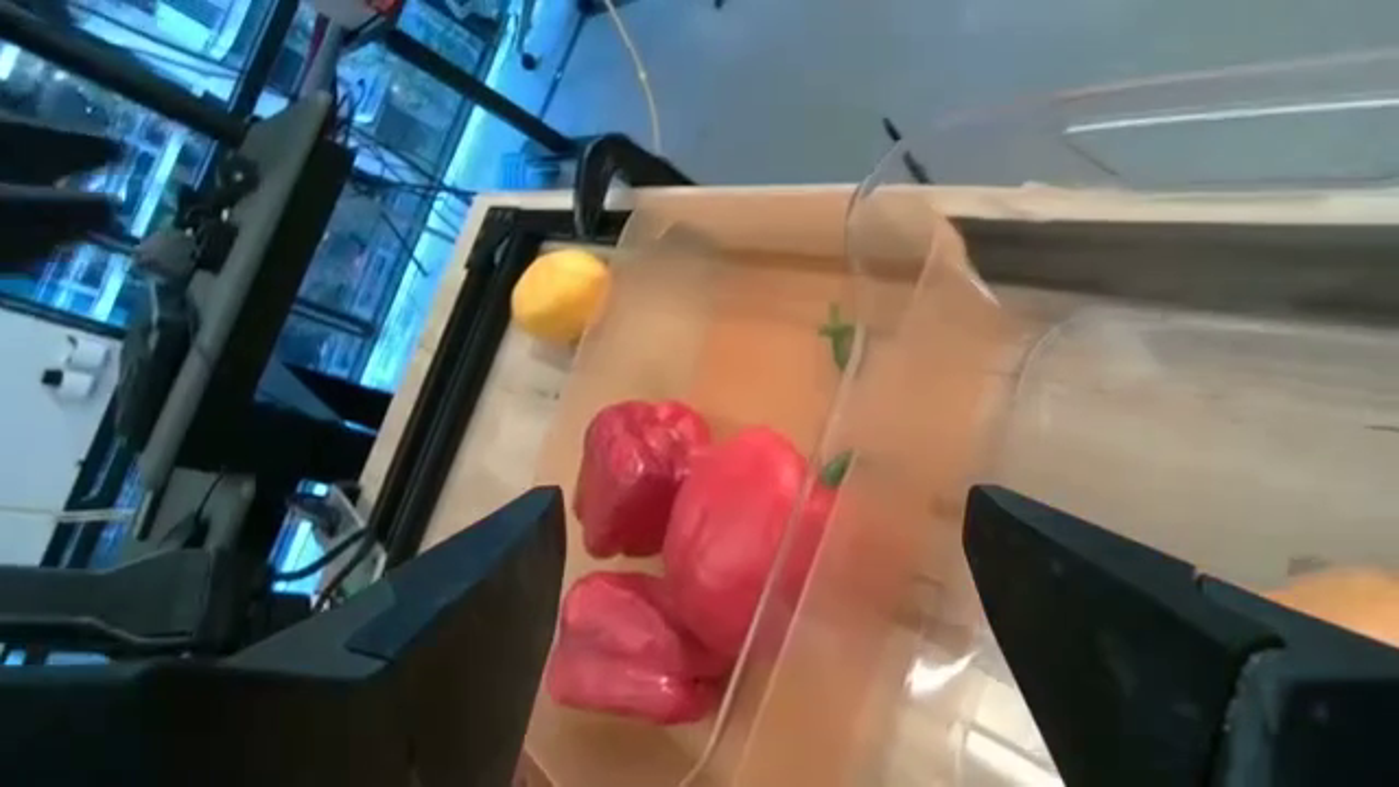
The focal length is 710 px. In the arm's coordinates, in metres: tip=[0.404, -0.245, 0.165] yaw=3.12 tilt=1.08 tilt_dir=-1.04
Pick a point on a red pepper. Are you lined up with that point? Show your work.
Red pepper: pixel (643, 436)
Spot straight below the gripper: (1140, 647)
Error right in the picture ≈ -0.167 m
Error up in the picture ≈ 0.105 m
Picture right, in the arm's axes = (cos(yaw), sin(yaw)) = (cos(3.12), sin(3.12)) = (-1.000, 0.022)
Picture up, in the arm's axes = (-sin(yaw), cos(yaw)) = (-0.022, -1.000)
Move = error right · picture right + error up · picture up = -0.167 · (-1.000, 0.022) + 0.105 · (-0.022, -1.000) = (0.165, -0.109) m
Target = tip + move = (0.404, -0.245) + (0.165, -0.109) = (0.569, -0.354) m
Distance to move = √(0.165² + (-0.109)²) = 0.198 m
Lined up (within 0.02 m)? 0.198 ≥ 0.02, so no
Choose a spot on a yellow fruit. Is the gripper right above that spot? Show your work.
Yellow fruit: pixel (560, 287)
Spot straight below the gripper: (1140, 647)
Error right in the picture ≈ -0.260 m
Error up in the picture ≈ 0.240 m
Picture right, in the arm's axes = (cos(yaw), sin(yaw)) = (cos(3.12), sin(3.12)) = (-1.000, 0.022)
Picture up, in the arm's axes = (-sin(yaw), cos(yaw)) = (-0.022, -1.000)
Move = error right · picture right + error up · picture up = -0.260 · (-1.000, 0.022) + 0.240 · (-0.022, -1.000) = (0.255, -0.246) m
Target = tip + move = (0.404, -0.245) + (0.255, -0.246) = (0.659, -0.491) m
Distance to move = √(0.255² + (-0.246)²) = 0.354 m
Lined up (within 0.02 m)? 0.354 ≥ 0.02, so no
